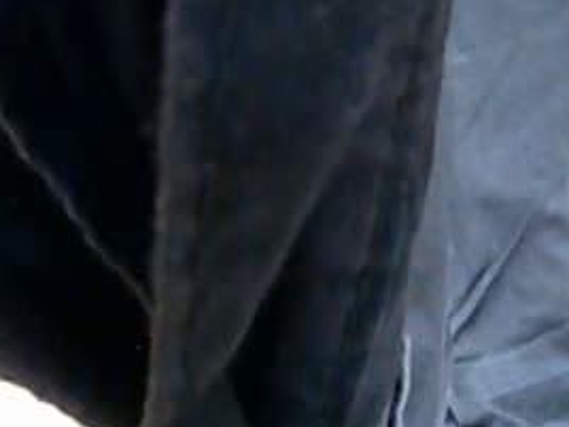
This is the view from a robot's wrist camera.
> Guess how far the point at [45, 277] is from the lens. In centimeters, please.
Around 20.4 cm.
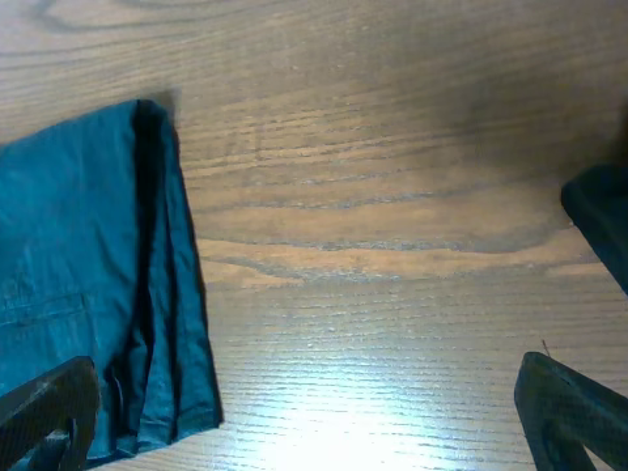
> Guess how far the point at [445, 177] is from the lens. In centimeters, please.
Around 24.8 cm.
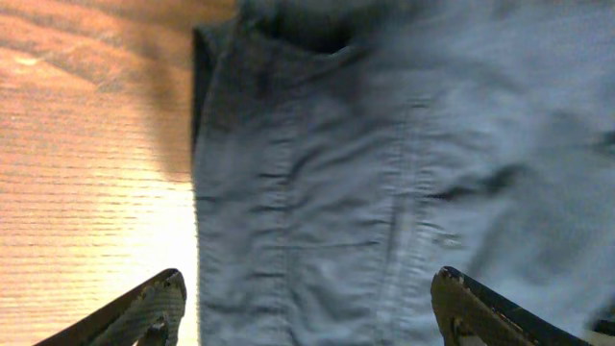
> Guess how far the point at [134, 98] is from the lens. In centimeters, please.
Around 13.8 cm.
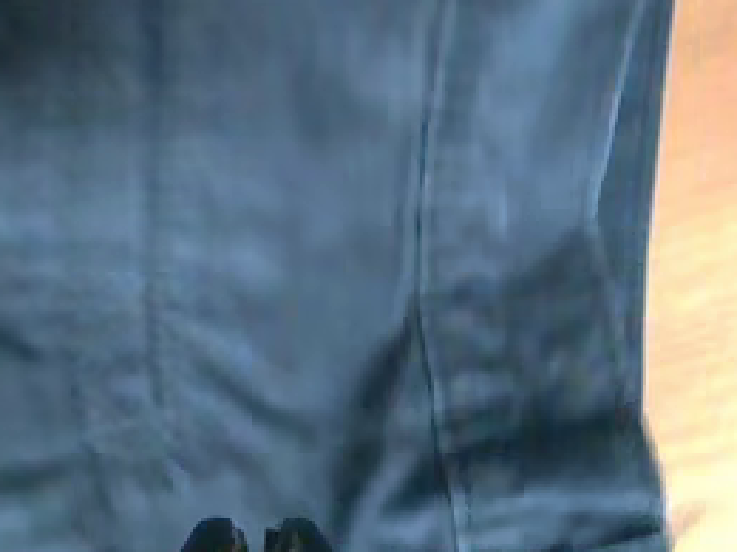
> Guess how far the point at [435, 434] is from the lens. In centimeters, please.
Around 22.4 cm.
